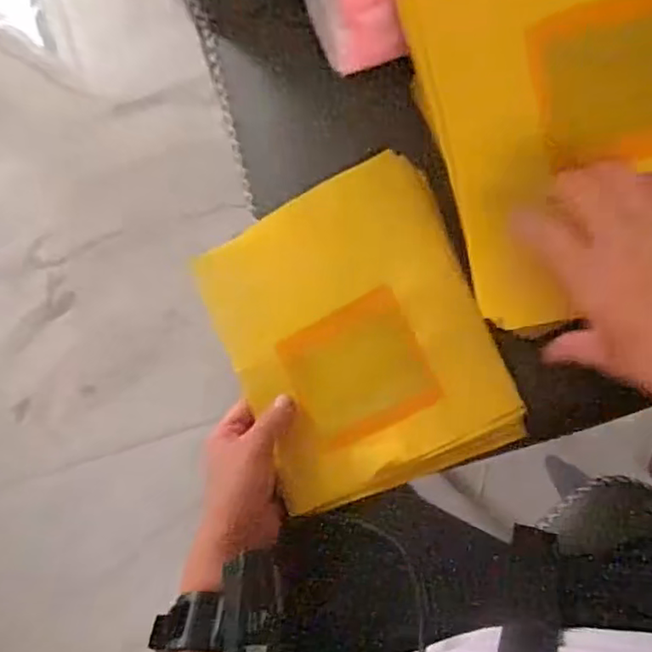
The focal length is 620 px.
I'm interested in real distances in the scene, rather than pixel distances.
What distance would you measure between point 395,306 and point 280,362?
99 mm

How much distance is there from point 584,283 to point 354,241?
212 mm

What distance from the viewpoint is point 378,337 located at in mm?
487

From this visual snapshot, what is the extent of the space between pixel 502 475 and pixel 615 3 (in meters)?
0.64

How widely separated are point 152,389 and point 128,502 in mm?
226

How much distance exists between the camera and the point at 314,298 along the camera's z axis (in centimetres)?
49.2

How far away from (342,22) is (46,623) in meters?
1.18

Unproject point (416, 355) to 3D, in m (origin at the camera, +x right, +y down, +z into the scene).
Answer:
(0.075, 0.028, 0.479)

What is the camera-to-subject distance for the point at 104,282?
1.22 m

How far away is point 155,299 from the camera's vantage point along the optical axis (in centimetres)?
123.6

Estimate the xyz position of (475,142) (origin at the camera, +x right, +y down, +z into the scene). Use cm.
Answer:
(10.2, -11.5, 41.7)

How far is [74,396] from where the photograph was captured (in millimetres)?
1199

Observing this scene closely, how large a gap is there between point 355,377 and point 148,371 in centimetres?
82.6

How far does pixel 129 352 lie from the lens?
4.022ft

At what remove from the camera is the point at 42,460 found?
1188 mm

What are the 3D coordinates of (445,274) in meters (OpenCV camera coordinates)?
(0.097, -0.035, 0.482)

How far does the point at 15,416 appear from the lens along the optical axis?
3.863ft

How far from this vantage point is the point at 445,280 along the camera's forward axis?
1.576ft
